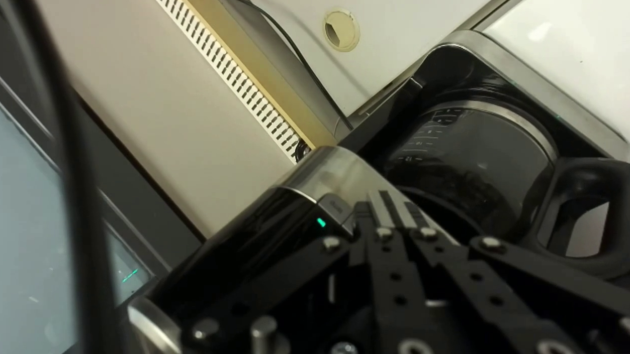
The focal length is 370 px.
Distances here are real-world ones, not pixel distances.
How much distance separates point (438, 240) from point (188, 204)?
0.465m

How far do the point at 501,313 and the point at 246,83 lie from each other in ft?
1.930

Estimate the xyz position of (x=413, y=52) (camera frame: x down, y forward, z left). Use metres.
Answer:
(-0.187, 0.555, -0.148)

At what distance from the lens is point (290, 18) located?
66.5cm

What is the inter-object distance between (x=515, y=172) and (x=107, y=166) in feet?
1.594

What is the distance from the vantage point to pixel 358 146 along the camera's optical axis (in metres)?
0.338

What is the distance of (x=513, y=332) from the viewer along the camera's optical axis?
0.076 meters

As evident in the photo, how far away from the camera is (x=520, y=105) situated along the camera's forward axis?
0.308 m

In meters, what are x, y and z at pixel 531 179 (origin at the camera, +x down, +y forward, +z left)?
(0.001, 0.269, -0.158)

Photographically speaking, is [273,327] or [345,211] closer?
[273,327]

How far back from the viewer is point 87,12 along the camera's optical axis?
598mm

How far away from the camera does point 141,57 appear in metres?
0.604

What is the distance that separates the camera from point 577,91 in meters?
0.322

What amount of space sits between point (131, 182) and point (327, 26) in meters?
0.396

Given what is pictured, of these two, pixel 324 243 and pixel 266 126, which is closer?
pixel 324 243

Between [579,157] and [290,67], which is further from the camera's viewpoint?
[290,67]

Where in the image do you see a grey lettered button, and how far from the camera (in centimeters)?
[336, 209], 18.1 centimeters

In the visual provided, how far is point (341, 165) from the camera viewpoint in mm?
202
